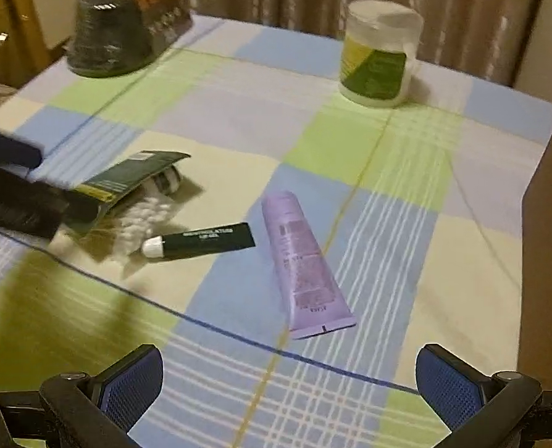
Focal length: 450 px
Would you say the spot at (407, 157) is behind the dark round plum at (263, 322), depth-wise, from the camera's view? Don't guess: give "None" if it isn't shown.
None

Could you estimate how far the spot at (194, 141) is from the camera?
about 43.2 cm

please estimate depth for the purple tube at (305, 269)
Don't guess: give "None" if it isn't shown.
about 31.1 cm

Point to a dark tube, then give the depth in centimetres. Don't guess: give "None" if it isn't shown.
(204, 240), 33.7 cm

